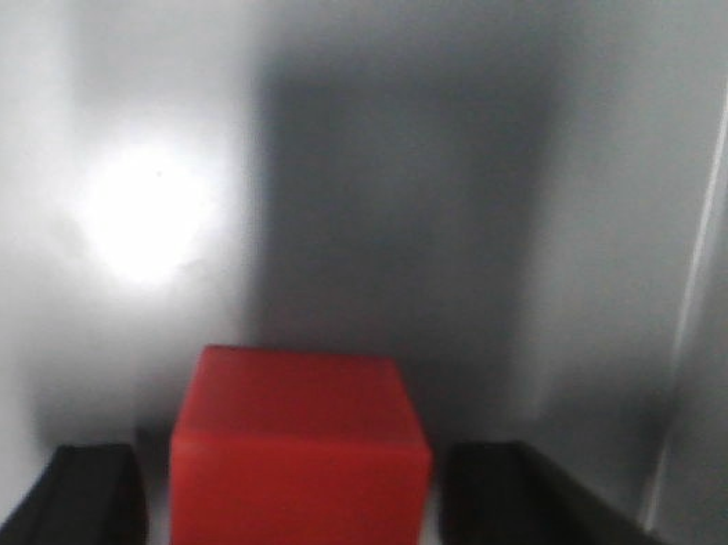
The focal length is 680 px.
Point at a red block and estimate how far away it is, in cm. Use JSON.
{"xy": [302, 459], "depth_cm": 9.4}
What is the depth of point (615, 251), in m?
0.123
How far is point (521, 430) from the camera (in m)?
0.135
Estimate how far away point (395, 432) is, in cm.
9.9
